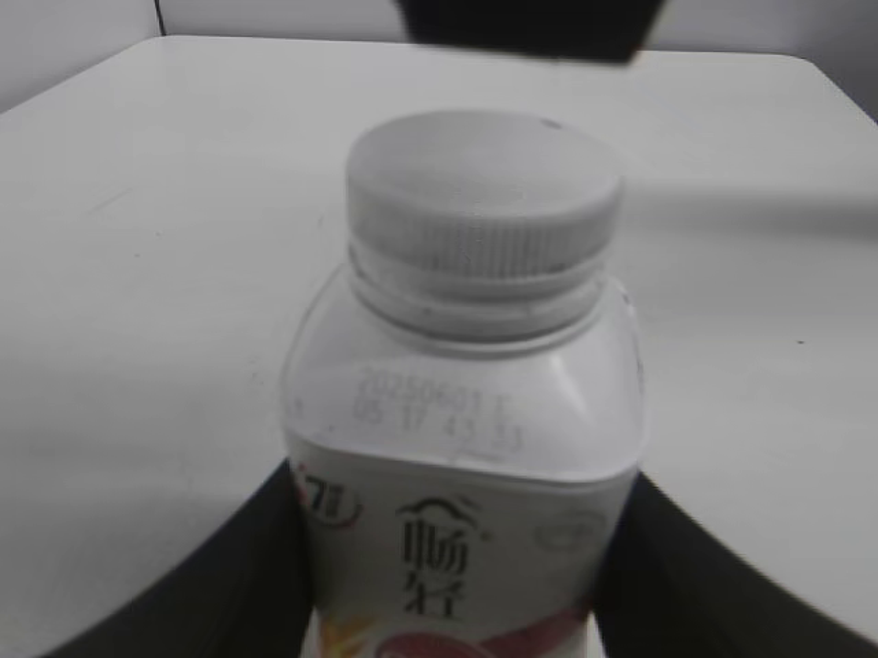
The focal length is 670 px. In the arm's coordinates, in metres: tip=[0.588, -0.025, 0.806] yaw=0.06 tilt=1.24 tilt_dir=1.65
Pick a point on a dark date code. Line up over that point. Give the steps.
Dark date code: at (436, 422)
Spot straight below the gripper: below the picture
Offset right in the picture ≈ -0.002 m
Offset up in the picture ≈ -0.012 m (measured parallel to the ground, though from here the point appears above the landing spot)
Picture right, in the arm's axes = (cos(yaw), sin(yaw)) = (cos(0.06), sin(0.06)) = (0.998, 0.060)
Picture up, in the arm's axes = (-sin(yaw), cos(yaw)) = (-0.060, 0.998)
Move = offset right * picture right + offset up * picture up = -0.002 * (0.998, 0.060) + (-0.012) * (-0.060, 0.998) = (-0.001, -0.012) m
Goal = tip + move = (0.588, -0.025) + (-0.001, -0.012) = (0.587, -0.037) m
Distance to move = sqrt((-0.001)^2 + (-0.012)^2) = 0.012 m
Lined up already (within 0.02 m)? 0.012 < 0.02, so yes
